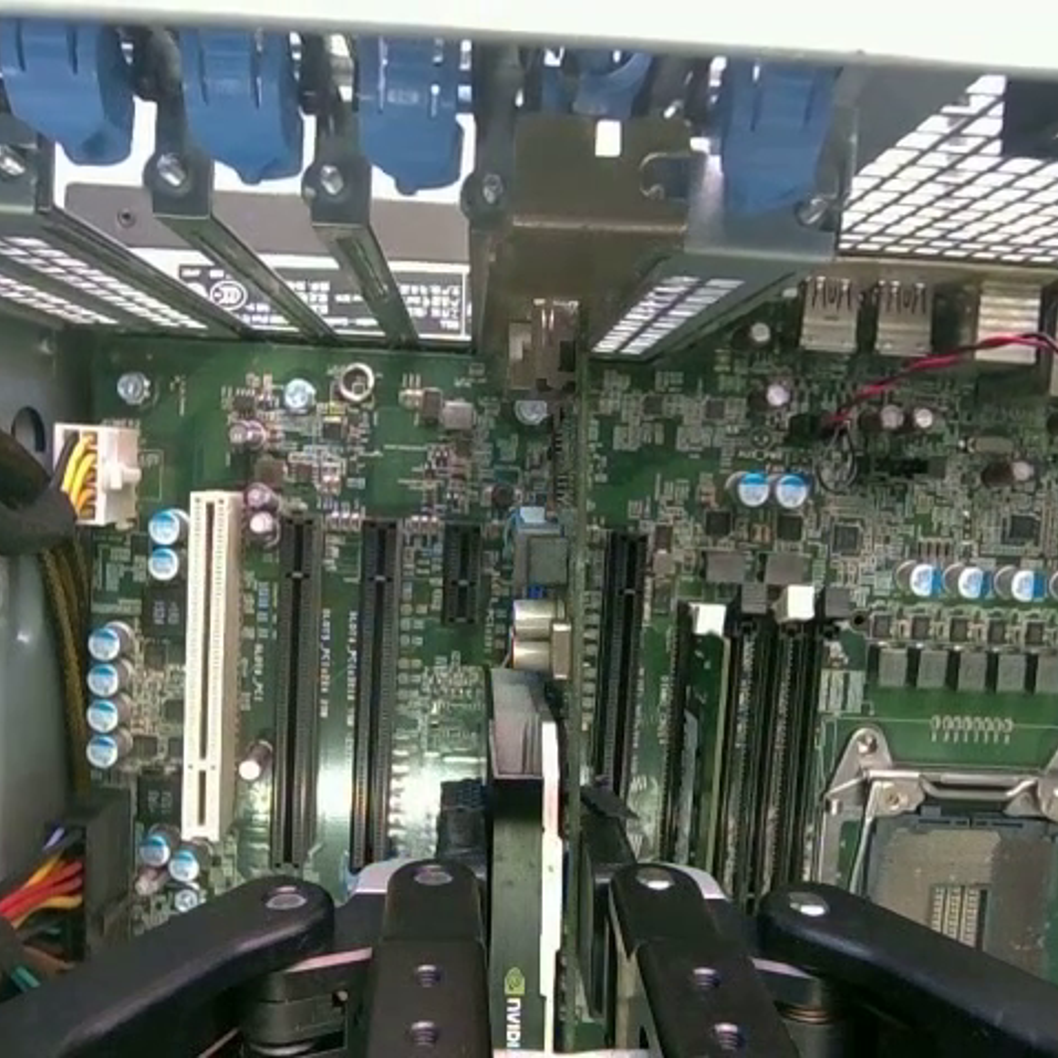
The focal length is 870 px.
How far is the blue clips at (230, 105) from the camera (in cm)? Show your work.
Real size: about 1.2 cm
Edge pixels: (188, 112), (295, 96)
Size in the image = sqrt((295 - 188)^2 + (112 - 96)^2) = 108 px
Depth = focal length * real size / size in the image = 870 * 1.2 / 108 = 9.7 cm
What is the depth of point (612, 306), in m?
0.155
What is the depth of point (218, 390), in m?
0.220
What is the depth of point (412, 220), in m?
0.115
